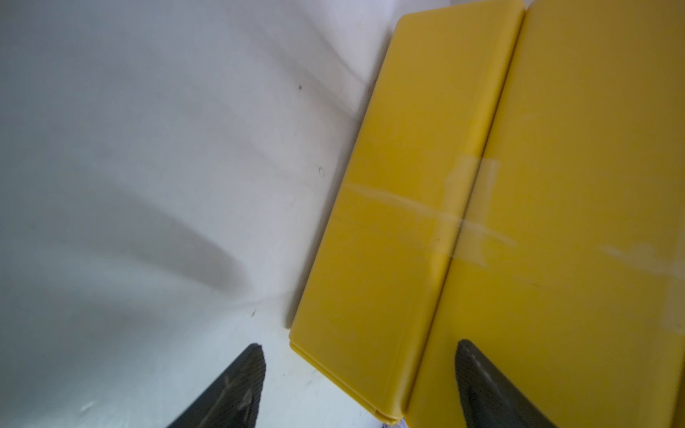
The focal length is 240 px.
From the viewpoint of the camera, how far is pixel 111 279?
2.85 inches

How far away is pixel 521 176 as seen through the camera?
102 millimetres

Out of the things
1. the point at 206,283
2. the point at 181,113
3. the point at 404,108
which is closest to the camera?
the point at 181,113

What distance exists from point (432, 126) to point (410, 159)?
1.9 cm

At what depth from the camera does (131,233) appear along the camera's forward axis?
0.074 m

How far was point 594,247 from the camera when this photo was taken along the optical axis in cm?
8.6

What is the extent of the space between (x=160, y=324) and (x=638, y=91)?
192mm

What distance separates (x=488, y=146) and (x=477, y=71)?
0.117 feet

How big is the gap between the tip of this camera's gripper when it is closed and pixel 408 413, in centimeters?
4.0

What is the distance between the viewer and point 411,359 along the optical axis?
107mm

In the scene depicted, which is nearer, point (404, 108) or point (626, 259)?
point (626, 259)

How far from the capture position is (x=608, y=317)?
3.16 inches

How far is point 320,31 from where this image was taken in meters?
0.115

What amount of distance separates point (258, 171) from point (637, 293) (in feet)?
0.470

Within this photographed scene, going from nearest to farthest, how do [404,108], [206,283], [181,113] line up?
[181,113], [206,283], [404,108]

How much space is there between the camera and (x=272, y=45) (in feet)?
0.316

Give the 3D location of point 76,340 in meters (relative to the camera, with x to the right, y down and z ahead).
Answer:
(-0.080, 0.034, 0.069)

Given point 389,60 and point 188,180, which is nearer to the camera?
point 188,180

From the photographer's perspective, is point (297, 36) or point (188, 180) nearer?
point (188, 180)

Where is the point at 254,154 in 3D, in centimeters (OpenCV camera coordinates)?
(-4.2, -2.4, 10.2)

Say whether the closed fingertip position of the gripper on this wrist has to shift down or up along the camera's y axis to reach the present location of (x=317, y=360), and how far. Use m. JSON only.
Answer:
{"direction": "down", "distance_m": 0.021}

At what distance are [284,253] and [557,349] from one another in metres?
0.121

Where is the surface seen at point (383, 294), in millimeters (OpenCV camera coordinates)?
(15, 36, 117)

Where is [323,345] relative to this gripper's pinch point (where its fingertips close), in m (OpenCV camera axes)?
(-0.016, 0.014, 0.032)

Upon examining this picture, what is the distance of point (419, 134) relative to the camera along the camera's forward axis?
4.94 inches

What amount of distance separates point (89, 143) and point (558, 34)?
176 mm

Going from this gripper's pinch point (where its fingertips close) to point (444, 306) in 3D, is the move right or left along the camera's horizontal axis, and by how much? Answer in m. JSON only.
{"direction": "right", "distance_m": 0.040}
